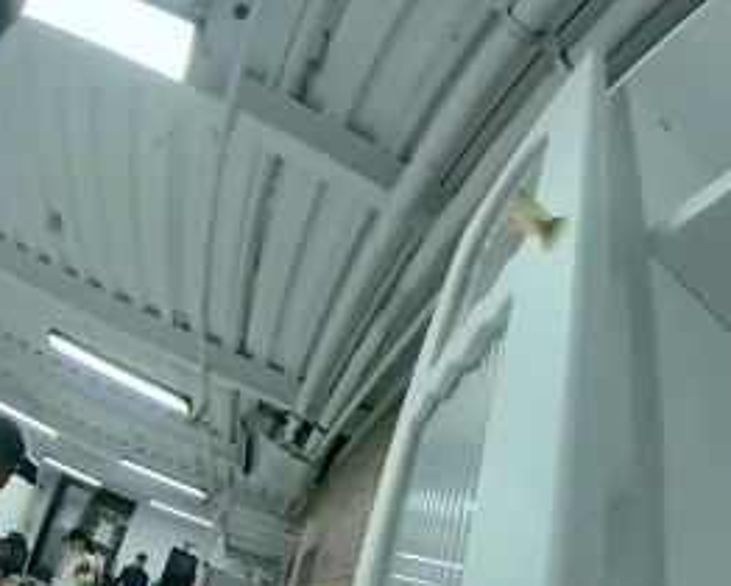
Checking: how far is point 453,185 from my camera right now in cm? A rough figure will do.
approximately 171 cm

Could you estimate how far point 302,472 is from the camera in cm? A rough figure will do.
approximately 362 cm

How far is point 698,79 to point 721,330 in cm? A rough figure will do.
approximately 33 cm

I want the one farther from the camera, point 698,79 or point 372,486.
point 372,486

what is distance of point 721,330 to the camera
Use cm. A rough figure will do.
approximately 18 cm

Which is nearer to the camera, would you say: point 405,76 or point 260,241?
point 405,76

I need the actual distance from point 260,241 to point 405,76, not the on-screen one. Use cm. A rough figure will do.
approximately 114 cm

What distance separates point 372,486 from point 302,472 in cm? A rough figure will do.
approximately 205 cm

